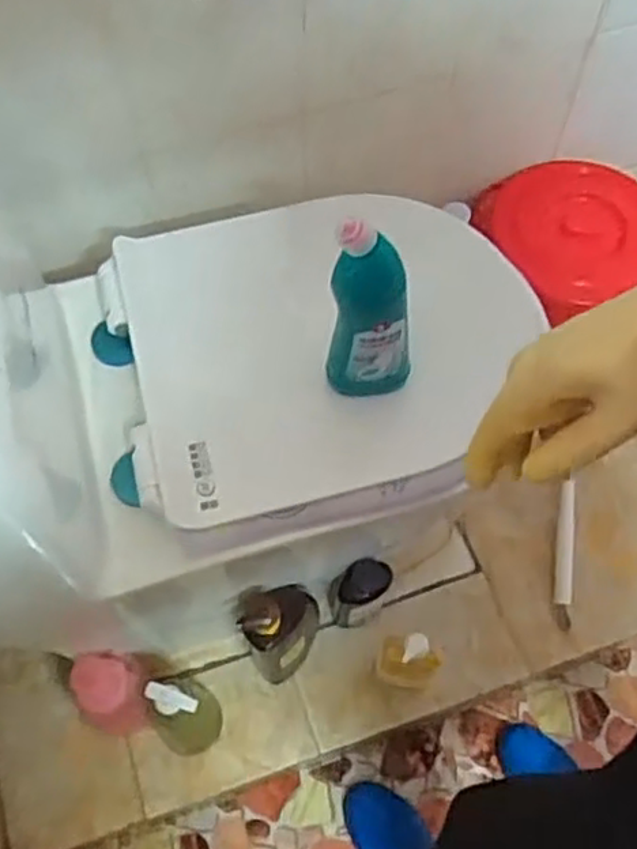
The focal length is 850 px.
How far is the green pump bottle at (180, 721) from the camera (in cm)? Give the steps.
Edge pixels: (185, 678), (185, 756)
Actual span ≈ 9.5 cm
Span in pixels = 756 - 678 = 78 px
Depth = focal length · actual span / span in pixels = 850 · 9.5 / 78 = 103.5 cm
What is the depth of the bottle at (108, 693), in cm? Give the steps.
Edge pixels: (108, 651), (108, 733)
Actual span ≈ 10.0 cm
Span in pixels = 733 - 651 = 82 px
Depth = focal length · actual span / span in pixels = 850 · 10.0 / 82 = 103.7 cm
